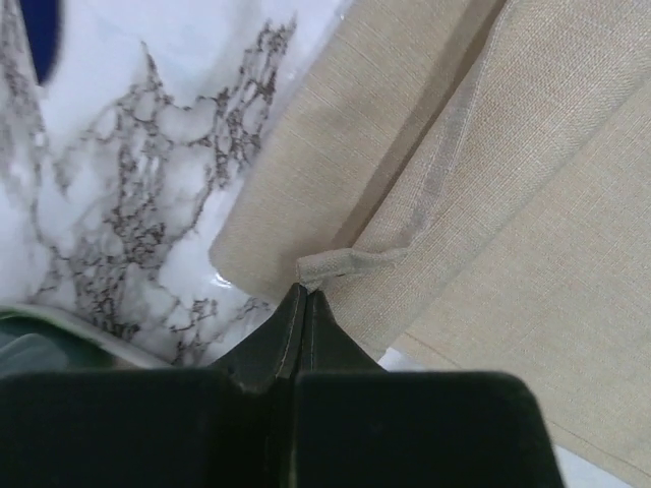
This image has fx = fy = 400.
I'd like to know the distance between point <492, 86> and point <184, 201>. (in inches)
Approximately 5.1 inches.
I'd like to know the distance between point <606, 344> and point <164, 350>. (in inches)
Approximately 8.4 inches.
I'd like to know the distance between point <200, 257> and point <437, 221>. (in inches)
Approximately 4.1 inches.
